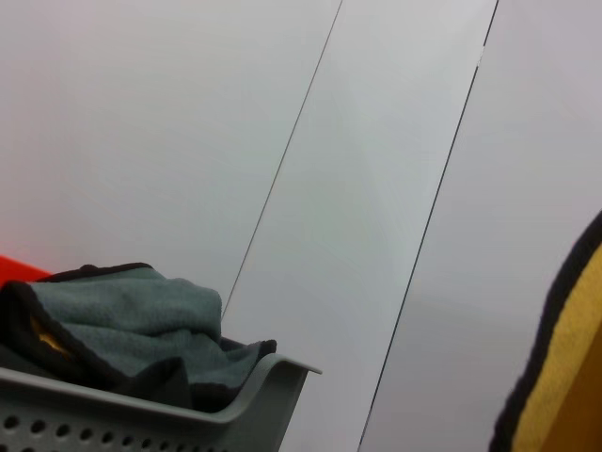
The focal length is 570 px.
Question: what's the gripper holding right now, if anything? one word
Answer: Nothing

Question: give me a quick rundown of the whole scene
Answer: A grey plastic basket with holes in its side sits at the lower left, with a folded grey-green cloth with black edging in it. Something red shows behind it, and a yellow-orange item with a fuzzy black edge pokes in at the right. The background is plain pale panels with thin dark seams.

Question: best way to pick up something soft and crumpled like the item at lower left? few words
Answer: Pinch a raised fold, lift gently

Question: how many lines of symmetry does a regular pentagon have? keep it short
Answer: Five lines

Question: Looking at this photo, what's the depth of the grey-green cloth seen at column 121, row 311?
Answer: About 0.344 meters.

